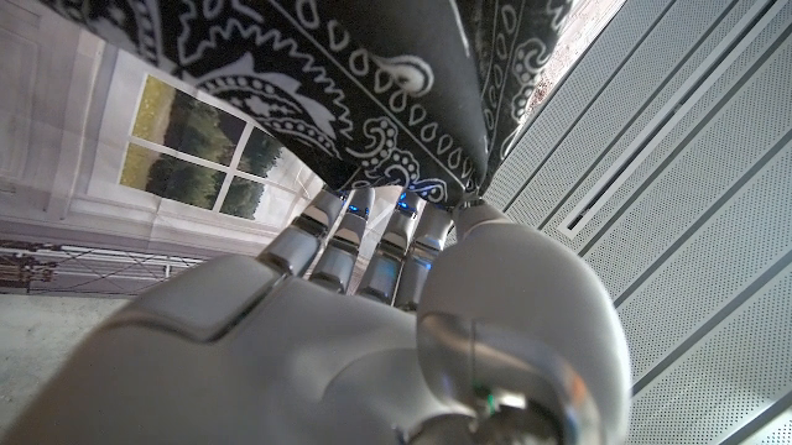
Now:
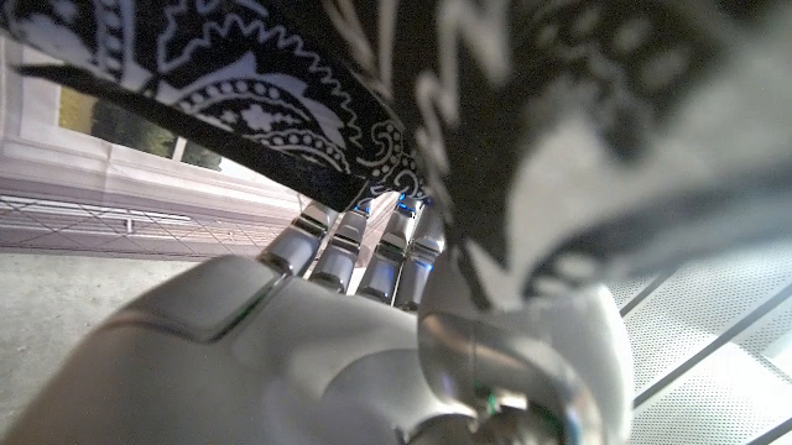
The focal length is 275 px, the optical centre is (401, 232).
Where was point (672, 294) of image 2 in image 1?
[715, 351]
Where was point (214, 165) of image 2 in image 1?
[249, 214]
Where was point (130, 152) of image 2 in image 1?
[177, 205]
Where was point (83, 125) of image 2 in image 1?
[140, 182]
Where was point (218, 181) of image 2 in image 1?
[251, 228]
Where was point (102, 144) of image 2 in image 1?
[153, 198]
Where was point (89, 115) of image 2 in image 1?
[146, 174]
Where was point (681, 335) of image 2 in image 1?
[730, 399]
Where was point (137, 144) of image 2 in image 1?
[184, 197]
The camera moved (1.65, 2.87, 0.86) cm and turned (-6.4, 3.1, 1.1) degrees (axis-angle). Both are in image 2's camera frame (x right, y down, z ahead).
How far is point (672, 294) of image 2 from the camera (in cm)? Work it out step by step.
Same point in image 1: (715, 351)
Lens distortion: small, but non-square pixels can throw off triangulation
Depth ≈ 91.5 cm
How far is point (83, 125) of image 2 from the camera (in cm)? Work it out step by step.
Same point in image 1: (140, 182)
Lens distortion: small, but non-square pixels can throw off triangulation
Depth ≈ 37.6 cm
